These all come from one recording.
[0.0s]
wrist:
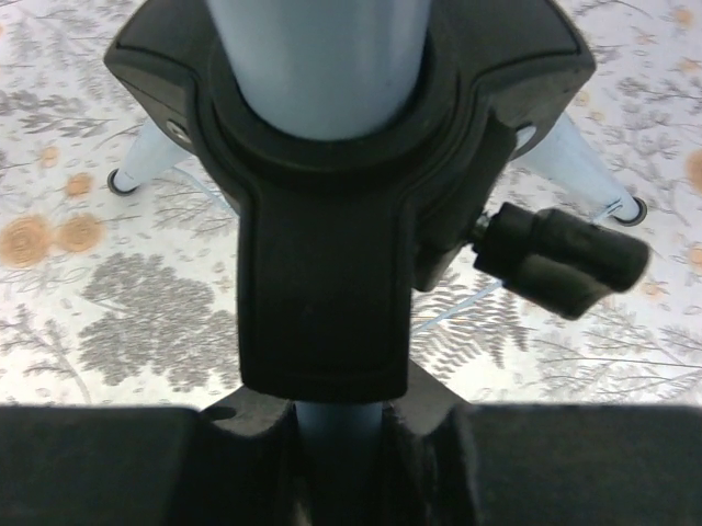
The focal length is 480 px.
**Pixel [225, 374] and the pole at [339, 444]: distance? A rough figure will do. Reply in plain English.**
Roughly 10 inches.

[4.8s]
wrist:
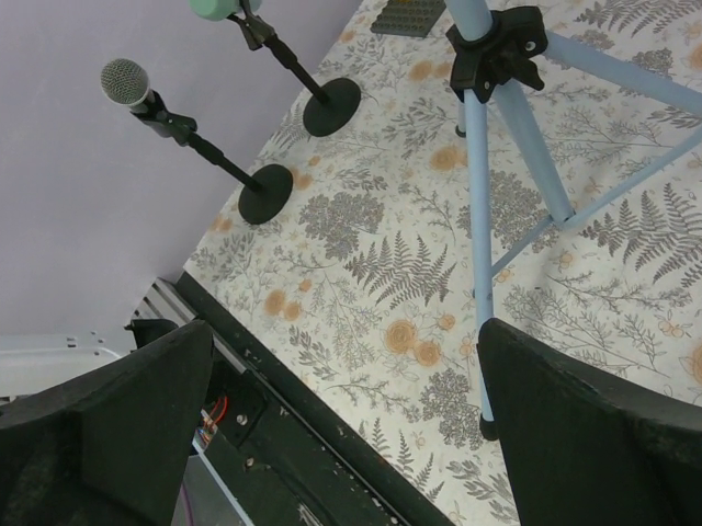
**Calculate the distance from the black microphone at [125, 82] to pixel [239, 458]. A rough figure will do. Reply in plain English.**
~18 inches

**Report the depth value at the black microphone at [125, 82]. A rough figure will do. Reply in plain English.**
It's about 20 inches away.

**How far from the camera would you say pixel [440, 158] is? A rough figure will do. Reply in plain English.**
It's roughly 24 inches from the lens.

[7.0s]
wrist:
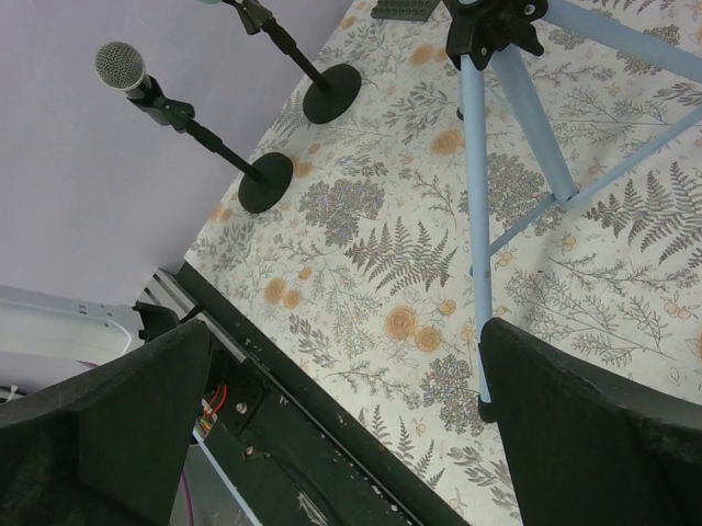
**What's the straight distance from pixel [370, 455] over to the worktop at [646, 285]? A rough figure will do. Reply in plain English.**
I'd say 12 inches.

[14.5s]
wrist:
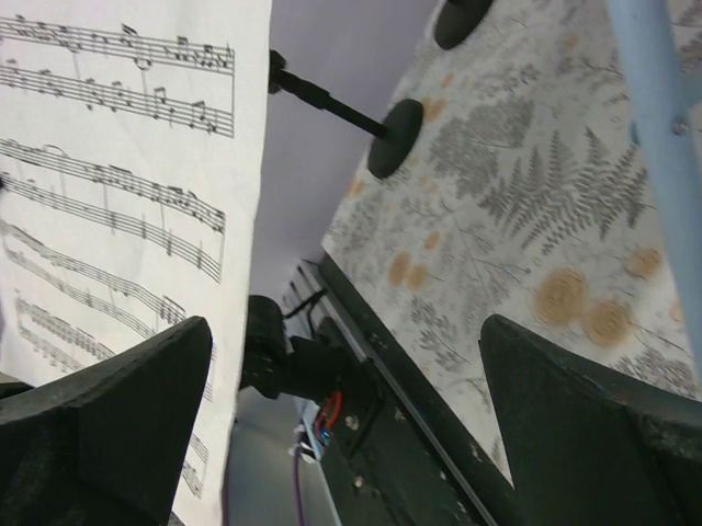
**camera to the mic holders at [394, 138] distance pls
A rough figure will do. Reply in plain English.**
Around 24 inches.

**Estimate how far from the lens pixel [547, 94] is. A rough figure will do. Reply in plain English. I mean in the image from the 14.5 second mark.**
Approximately 16 inches.

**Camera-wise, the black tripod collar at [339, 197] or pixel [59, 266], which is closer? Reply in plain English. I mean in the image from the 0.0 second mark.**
That's the black tripod collar at [339, 197].

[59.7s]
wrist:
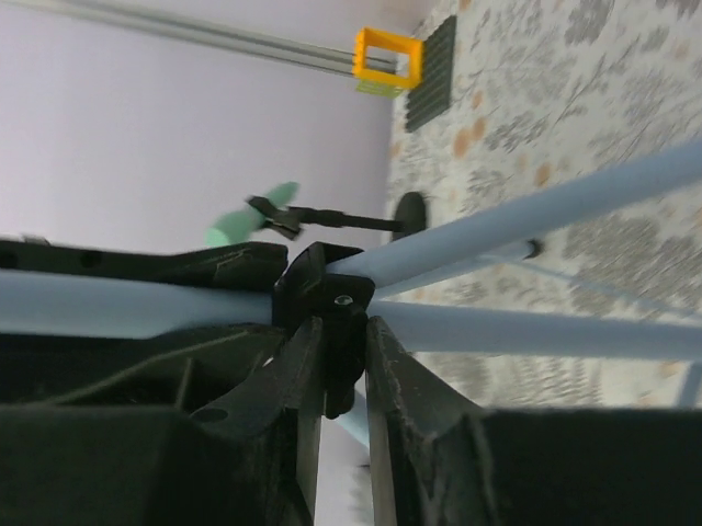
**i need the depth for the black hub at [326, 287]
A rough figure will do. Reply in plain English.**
That's 6 inches.

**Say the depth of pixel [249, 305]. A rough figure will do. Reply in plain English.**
Estimated at 6 inches.

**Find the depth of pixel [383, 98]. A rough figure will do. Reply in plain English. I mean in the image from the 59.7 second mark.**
It's about 35 inches away.

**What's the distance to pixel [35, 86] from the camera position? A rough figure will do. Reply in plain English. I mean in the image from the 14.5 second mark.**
Pixel [35, 86] sits about 8 inches away.

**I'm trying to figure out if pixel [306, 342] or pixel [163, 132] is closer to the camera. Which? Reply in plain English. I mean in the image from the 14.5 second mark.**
pixel [163, 132]

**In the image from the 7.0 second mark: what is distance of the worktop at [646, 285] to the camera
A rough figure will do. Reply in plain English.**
Maybe 16 inches.

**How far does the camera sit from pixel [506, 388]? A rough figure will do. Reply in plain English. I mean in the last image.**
18 inches.

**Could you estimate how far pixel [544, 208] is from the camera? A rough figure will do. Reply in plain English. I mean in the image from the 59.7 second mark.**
Around 6 inches.

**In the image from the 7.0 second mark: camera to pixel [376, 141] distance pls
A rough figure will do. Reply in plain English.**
That's 26 inches.

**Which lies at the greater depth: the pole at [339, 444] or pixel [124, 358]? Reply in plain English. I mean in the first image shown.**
Pixel [124, 358] is more distant.

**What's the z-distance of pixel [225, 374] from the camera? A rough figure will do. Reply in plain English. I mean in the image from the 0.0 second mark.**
Depth: 12 inches.

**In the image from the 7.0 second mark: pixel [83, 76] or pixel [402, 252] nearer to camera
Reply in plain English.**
It's pixel [402, 252].

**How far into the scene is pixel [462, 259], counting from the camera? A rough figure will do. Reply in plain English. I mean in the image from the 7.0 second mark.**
The camera is 20 inches from pixel [462, 259].

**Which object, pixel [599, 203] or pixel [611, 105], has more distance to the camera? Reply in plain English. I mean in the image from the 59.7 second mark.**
Pixel [611, 105] is further away.

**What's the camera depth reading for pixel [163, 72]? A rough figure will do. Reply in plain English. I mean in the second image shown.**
I'd say 30 inches.

